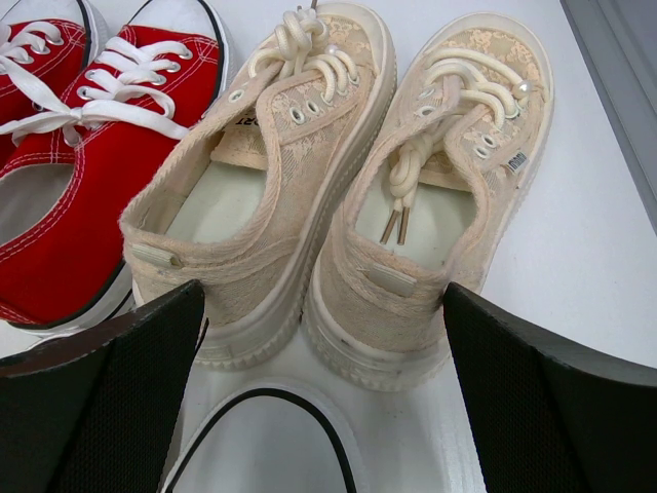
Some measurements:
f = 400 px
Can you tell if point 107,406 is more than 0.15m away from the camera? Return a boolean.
false
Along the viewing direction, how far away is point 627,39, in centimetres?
~33.9cm
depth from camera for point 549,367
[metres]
~0.080m
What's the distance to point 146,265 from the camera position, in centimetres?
~14.3cm
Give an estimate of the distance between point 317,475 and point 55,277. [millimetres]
~145mm
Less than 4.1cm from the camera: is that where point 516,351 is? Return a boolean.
false
